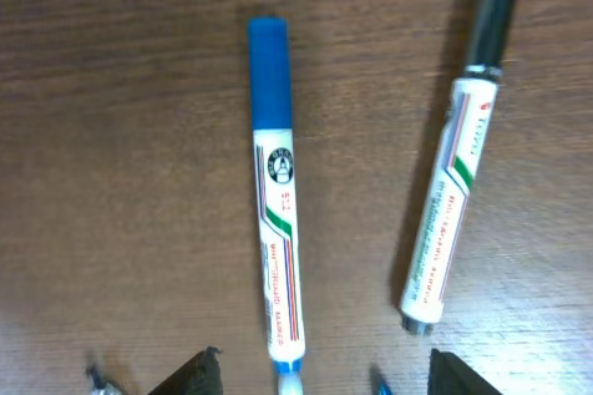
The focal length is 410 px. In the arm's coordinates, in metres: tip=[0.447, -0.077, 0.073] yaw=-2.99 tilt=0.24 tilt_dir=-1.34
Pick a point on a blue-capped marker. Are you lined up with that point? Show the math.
Blue-capped marker: at (275, 187)
Where the gripper would land: (332, 267)
Offset right in the image ≈ -0.022 m
Offset up in the image ≈ 0.036 m
Image right, in the arm's axes = (cos(yaw), sin(yaw)) = (cos(-2.99), sin(-2.99)) = (-0.989, -0.151)
Image up, in the arm's axes = (-sin(yaw), cos(yaw)) = (0.151, -0.989)
Move = offset right * image right + offset up * image up = -0.022 * (-0.989, -0.151) + 0.036 * (0.151, -0.989) = (0.027, -0.032) m
Goal = tip + move = (0.447, -0.077) + (0.027, -0.032) = (0.474, -0.109) m
Distance to move = sqrt(0.027^2 + (-0.032)^2) = 0.042 m
Lined up (within 0.02 m)? 0.042 >= 0.02, so no
